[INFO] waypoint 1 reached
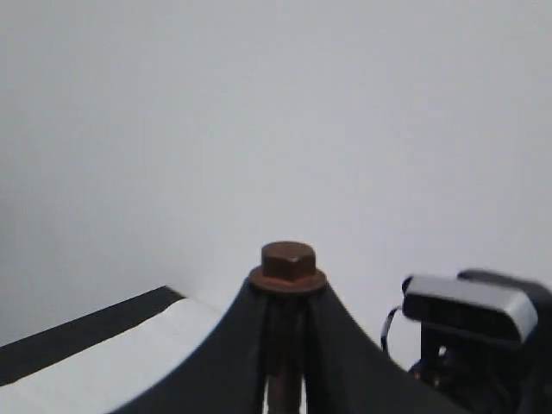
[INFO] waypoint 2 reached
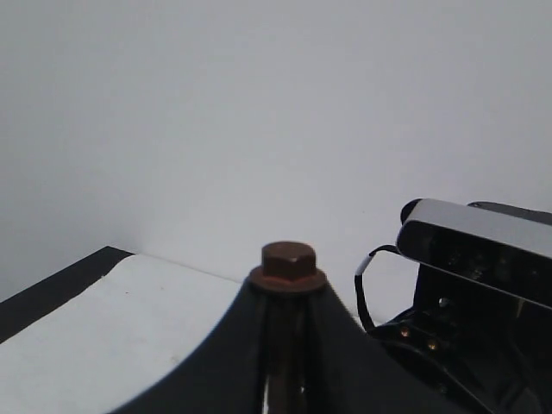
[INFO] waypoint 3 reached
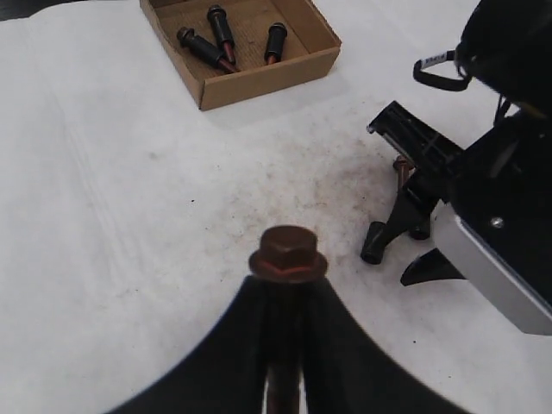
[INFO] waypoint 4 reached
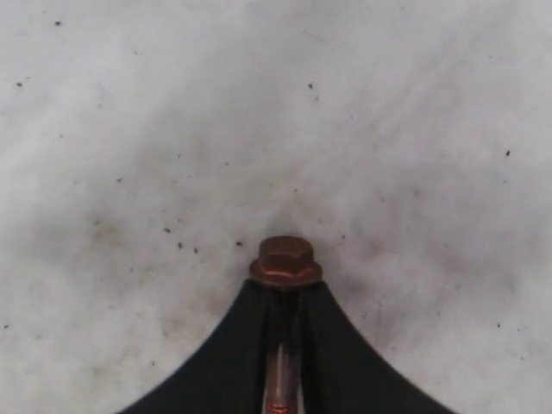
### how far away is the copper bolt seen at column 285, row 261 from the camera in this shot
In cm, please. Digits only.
11.5

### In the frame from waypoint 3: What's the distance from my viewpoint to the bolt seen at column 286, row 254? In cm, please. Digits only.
10.3

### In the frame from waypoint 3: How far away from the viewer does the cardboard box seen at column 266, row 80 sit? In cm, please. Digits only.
41.2

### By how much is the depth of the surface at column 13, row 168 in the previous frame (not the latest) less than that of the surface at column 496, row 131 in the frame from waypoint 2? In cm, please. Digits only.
17.6

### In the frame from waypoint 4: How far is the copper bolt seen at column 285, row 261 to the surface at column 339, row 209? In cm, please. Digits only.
2.5

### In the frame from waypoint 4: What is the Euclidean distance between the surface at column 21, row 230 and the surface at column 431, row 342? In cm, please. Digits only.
12.8

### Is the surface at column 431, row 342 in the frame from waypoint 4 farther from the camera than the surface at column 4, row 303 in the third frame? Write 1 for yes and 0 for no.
0

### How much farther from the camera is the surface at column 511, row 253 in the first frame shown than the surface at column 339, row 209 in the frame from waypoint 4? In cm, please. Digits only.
43.4

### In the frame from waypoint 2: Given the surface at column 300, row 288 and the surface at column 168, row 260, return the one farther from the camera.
surface at column 168, row 260

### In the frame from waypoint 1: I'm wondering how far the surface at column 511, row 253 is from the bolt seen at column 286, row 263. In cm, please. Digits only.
55.5

